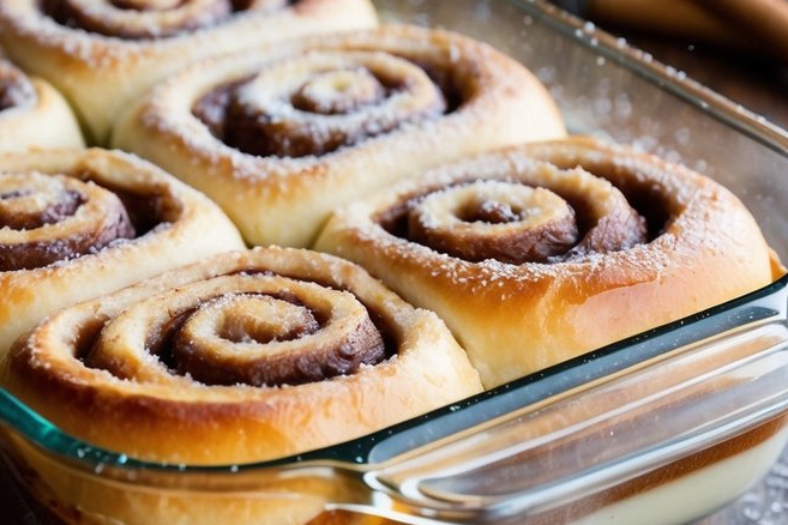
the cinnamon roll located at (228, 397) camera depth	53.1 centimetres
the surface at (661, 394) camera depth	52.7 centimetres
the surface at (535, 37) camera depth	69.7 centimetres
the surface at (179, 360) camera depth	54.9 centimetres
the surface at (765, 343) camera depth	53.8 centimetres
